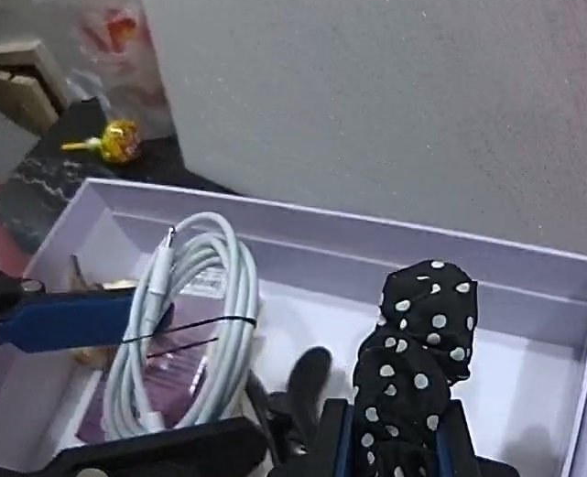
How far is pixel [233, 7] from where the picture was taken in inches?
8.2
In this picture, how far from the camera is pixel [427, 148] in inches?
7.3
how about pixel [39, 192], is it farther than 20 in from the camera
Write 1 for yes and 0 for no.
0
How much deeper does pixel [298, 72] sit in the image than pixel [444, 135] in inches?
1.1
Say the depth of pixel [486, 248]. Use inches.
6.5
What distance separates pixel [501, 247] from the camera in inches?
6.3
